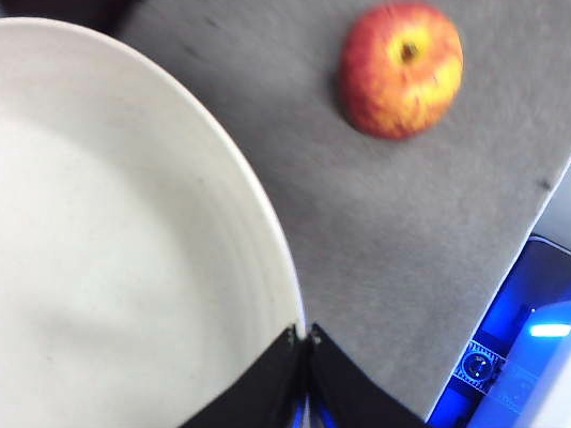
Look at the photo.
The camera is 310 mm above the work surface.
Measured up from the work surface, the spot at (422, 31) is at 48 mm.
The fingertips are 176 mm off the work surface.
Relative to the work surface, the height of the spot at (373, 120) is 25 mm.
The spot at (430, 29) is 48 mm above the work surface.
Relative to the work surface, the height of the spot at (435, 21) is 47 mm.
